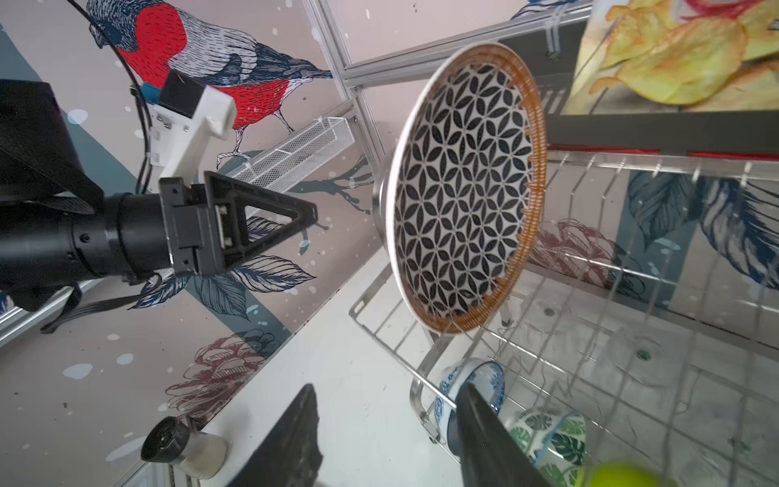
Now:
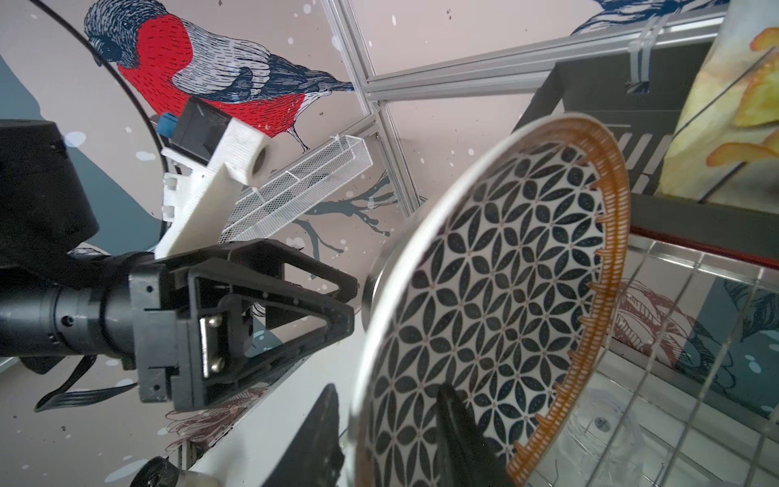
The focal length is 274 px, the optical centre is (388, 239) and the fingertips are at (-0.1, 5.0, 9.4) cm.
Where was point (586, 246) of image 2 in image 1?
[522, 154]
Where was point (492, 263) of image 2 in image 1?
[460, 158]
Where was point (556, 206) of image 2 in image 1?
[499, 122]
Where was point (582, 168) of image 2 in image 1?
[511, 91]
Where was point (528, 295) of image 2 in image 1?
[486, 192]
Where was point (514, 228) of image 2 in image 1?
[472, 135]
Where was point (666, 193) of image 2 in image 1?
[569, 117]
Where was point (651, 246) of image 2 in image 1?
[564, 158]
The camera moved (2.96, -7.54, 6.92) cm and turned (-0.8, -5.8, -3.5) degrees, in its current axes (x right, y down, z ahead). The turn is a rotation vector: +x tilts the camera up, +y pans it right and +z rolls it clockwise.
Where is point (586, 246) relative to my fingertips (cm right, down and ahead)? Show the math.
In image 1: (522, 154)
Lens distortion: small, but non-square pixels can throw off triangulation
Estimated depth ≈ 17.3 cm
Right of the camera = (x - centre x) * depth / focal length = (586 - 388) * 17.3 / 274 = 12.5 cm
Down from the camera = (y - centre y) * depth / focal length = (246 - 239) * 17.3 / 274 = 0.4 cm
Offset = (right, down, depth) - fingertips = (12.5, 0.4, 17.3) - (-0.1, 5.0, 9.4) = (12.6, -4.6, 7.9) cm
Between the fingers? no
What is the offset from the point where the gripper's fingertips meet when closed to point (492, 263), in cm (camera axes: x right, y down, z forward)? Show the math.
In image 1: (460, 158)
Lens distortion: small, but non-square pixels can throw off triangulation
Estimated depth ≈ 14.3 cm
Right of the camera = (x - centre x) * depth / focal length = (492 - 388) * 14.3 / 274 = 5.4 cm
Down from the camera = (y - centre y) * depth / focal length = (263 - 239) * 14.3 / 274 = 1.3 cm
Offset = (right, down, depth) - fingertips = (5.4, 1.3, 14.3) - (-0.1, 5.0, 9.4) = (5.5, -3.7, 4.9) cm
Between the fingers? no
